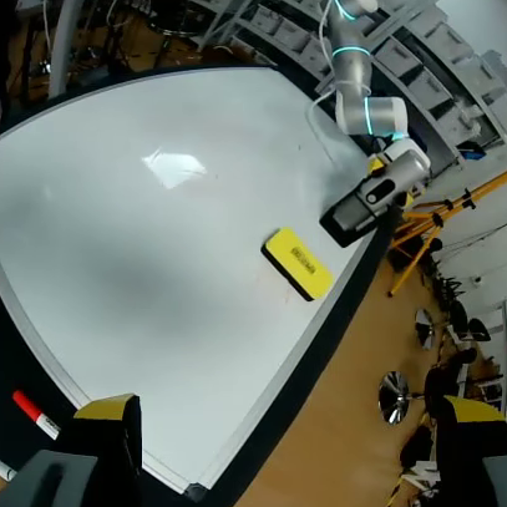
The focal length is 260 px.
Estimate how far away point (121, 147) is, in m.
0.290
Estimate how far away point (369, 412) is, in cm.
141.7
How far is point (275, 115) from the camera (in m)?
0.528
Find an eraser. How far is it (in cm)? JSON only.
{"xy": [298, 263], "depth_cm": 36.8}
